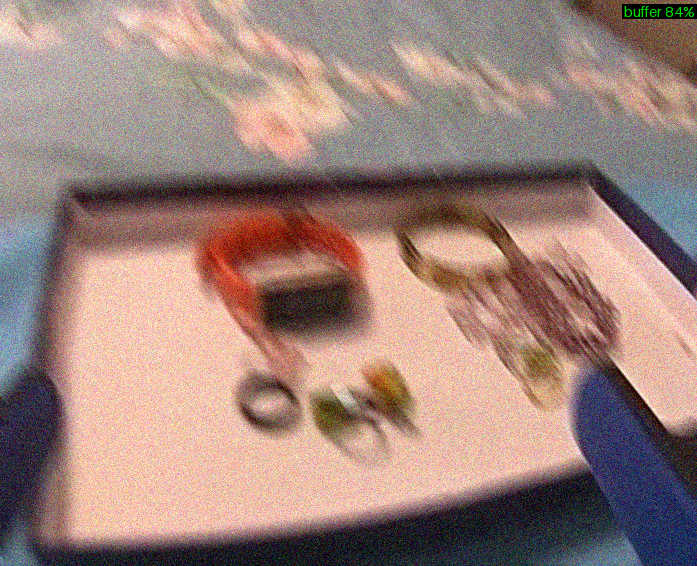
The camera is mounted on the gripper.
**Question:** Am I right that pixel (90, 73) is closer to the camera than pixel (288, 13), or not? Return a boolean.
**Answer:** true

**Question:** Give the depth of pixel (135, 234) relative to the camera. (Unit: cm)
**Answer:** 29.6cm

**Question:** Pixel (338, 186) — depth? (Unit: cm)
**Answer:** 32.0cm

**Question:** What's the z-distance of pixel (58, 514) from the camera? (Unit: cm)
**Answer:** 18.3cm

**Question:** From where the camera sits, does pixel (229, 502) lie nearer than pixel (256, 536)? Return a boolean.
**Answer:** false

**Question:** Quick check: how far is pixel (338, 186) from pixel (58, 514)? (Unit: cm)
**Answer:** 20.6cm

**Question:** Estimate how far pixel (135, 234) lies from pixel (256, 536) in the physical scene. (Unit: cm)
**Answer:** 18.1cm

